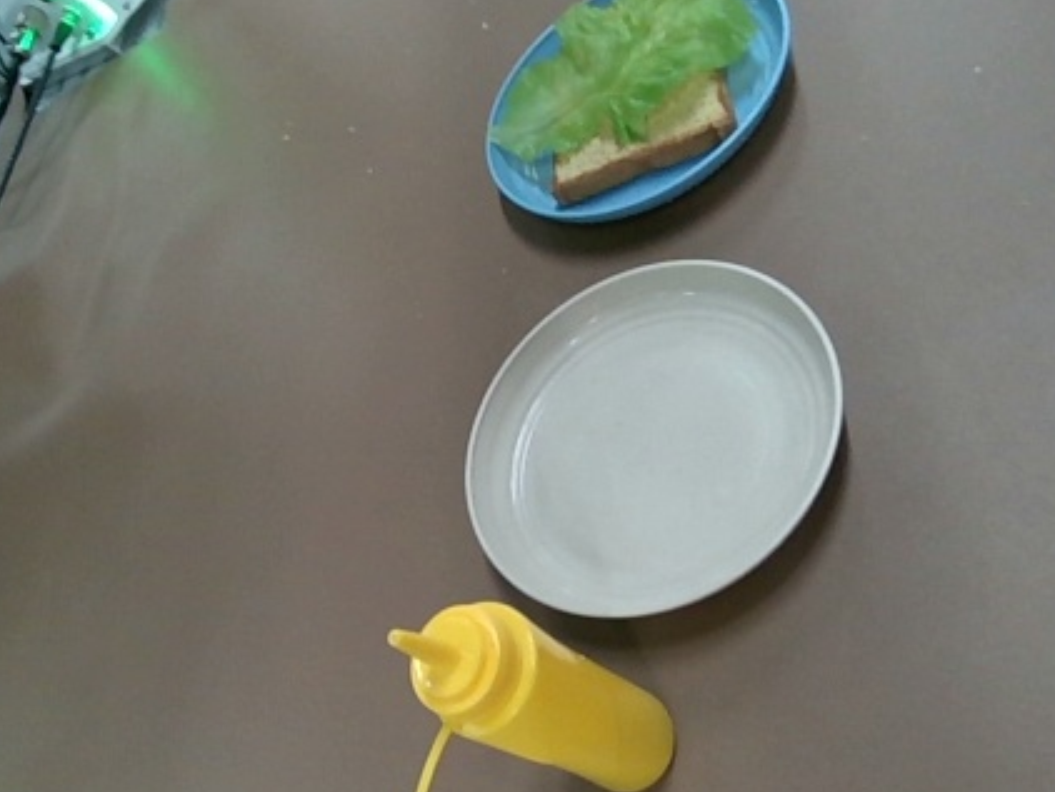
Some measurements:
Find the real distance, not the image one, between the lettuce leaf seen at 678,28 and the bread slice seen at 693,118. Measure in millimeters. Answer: Approx. 60 mm.
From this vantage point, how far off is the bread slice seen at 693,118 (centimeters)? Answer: Approx. 55.5 cm.
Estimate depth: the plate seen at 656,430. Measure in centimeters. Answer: Approx. 50.0 cm.
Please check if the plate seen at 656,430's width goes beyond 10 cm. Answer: Yes.
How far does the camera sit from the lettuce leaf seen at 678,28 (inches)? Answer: Approx. 22.4 in.
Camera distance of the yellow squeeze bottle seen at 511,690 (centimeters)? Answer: Approx. 30.9 cm.
